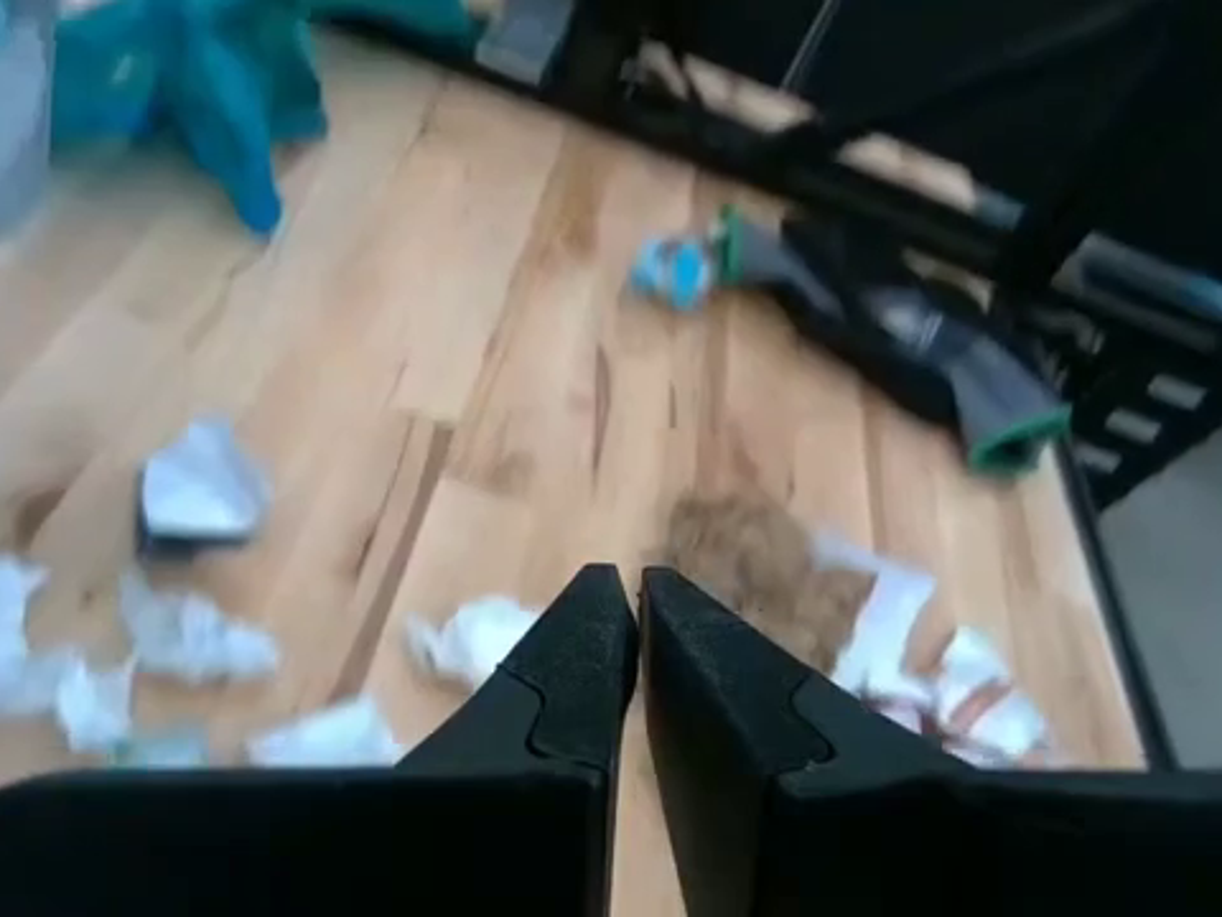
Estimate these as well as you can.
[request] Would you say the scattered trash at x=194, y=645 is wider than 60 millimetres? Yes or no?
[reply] no
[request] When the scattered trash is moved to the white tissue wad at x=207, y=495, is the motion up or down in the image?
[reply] up
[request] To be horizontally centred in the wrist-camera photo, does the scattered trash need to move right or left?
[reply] right
